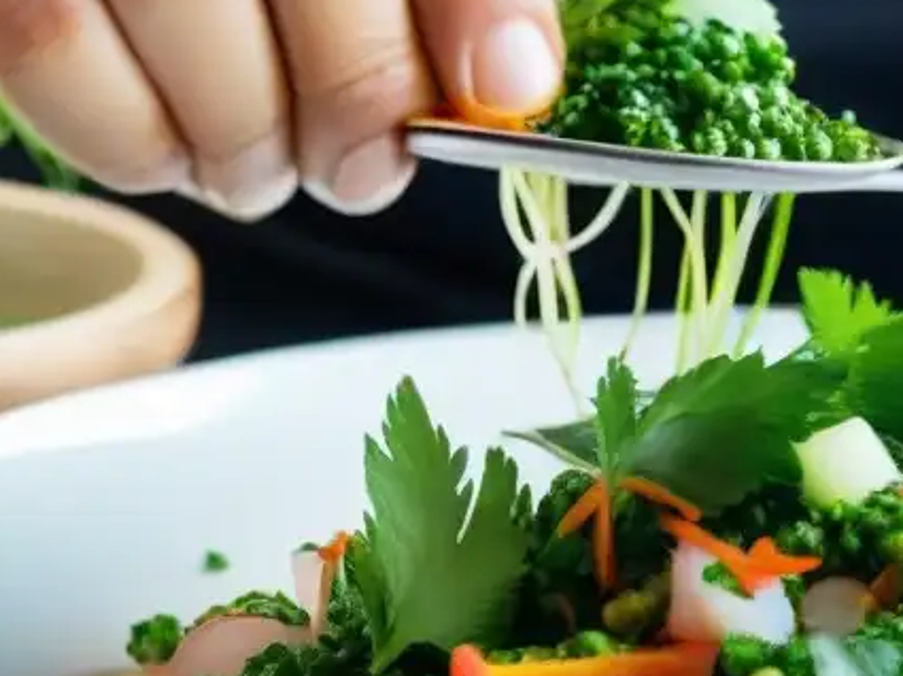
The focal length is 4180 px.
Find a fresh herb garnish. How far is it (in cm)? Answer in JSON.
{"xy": [434, 538], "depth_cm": 55.5}
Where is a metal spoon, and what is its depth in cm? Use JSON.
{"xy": [761, 175], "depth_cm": 59.2}
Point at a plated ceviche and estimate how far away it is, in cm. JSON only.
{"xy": [863, 662], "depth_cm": 52.9}
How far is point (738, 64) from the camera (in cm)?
59.9
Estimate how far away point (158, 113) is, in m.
0.61
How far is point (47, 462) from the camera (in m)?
0.67
